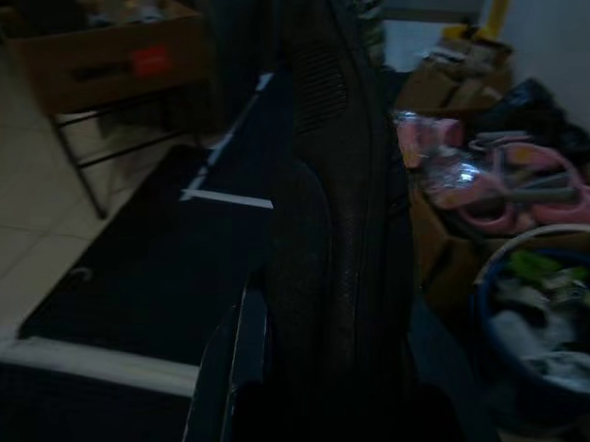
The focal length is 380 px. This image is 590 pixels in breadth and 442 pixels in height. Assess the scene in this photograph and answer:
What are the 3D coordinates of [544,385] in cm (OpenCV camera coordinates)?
(35.4, 23.4, 55.2)

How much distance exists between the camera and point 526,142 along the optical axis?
87.6 cm

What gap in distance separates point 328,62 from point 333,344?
0.204 feet

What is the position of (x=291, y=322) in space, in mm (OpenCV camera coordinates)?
(-1, 19, 73)

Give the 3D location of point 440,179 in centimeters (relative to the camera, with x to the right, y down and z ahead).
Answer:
(31.9, -9.0, 84.4)

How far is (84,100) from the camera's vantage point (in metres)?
0.992

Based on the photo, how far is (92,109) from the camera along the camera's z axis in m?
1.040

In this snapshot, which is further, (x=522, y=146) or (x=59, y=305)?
(x=59, y=305)

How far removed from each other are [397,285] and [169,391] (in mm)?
881

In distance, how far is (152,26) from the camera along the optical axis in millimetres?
975

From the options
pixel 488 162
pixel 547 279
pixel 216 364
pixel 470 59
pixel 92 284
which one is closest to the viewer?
pixel 216 364

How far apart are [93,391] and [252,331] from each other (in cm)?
94.7

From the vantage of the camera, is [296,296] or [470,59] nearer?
[296,296]

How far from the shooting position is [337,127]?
8.3 centimetres

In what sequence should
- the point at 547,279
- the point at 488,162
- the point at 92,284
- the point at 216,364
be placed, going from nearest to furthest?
the point at 216,364
the point at 547,279
the point at 488,162
the point at 92,284

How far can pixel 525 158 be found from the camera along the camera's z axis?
799mm

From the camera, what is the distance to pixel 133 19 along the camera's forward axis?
103.2 cm

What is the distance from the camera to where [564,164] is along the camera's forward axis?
77.2 centimetres

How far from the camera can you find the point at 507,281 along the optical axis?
2.271 feet

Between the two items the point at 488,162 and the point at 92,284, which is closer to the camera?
the point at 488,162

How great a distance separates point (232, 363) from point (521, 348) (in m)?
0.668

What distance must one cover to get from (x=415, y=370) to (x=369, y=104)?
54mm

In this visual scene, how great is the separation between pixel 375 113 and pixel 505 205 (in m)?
0.804
